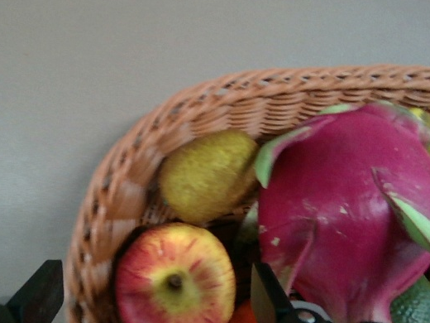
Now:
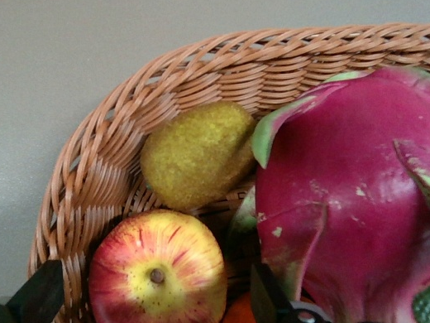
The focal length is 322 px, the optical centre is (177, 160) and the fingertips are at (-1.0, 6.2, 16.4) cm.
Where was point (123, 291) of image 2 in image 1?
[147, 294]
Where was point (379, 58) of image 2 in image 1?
[368, 93]
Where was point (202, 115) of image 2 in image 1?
[213, 142]
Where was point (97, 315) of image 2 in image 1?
[124, 314]
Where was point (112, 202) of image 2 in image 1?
[134, 215]
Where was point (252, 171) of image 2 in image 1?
[255, 189]
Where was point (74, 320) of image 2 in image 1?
[103, 318]
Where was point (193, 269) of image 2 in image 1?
[207, 275]
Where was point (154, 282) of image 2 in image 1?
[173, 286]
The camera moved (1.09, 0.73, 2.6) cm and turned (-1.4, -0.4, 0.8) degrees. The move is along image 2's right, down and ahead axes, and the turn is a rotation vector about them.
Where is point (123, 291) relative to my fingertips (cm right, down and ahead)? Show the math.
In image 1: (147, 294)
Lens distortion: small
Without the rotation = (147, 294) rotated by (1.4, 0.4, -0.8) degrees = (151, 285)
Parallax in x = 151 - 123 = 28 px
Pixels from centre = 151 - 177 = -26 px
Depth = (focal length * move right - pixels from centre * move ahead) / parallax = (322 * 1.09 - (-26) * 2.6) / 28 = (350.98 - (-67.6)) / 28 = 418.58 / 28 = 14.9 cm
Right of the camera = (x - centre x) * depth / focal length = (123 - 177) * 14.9 / 322 = -2.5 cm
Down from the camera = (y - centre y) * depth / focal length = (291 - 160) * 14.9 / 322 = 6.1 cm
Offset = (right, down, depth) - fingertips = (-2.5, 6.1, 14.9) - (-1.0, 6.2, 16.4) = (-1.5, -0.1, -1.5) cm
Between the fingers? yes
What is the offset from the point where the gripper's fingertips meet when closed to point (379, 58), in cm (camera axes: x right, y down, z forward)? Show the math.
In image 1: (368, 93)
Lens distortion: small
Without the rotation = (368, 93) rotated by (1.4, 0.4, -0.8) degrees = (371, 82)
Parallax in y = 82 - 58 = 24 px
Pixels from centre = 82 - 160 = -78 px
Depth = (focal length * move down - pixels from centre * move ahead) / parallax = (322 * 0.73 - (-78) * 2.6) / 24 = (235.06 - (-202.8)) / 24 = 437.86 / 24 = 18.2 cm
Right of the camera: about 11.6 cm
Down from the camera: about -5.8 cm
Offset = (right, down, depth) - fingertips = (11.6, -5.8, 18.2) - (-1.0, 6.2, 16.4) = (12.6, -12.0, 1.8) cm
Between the fingers? no
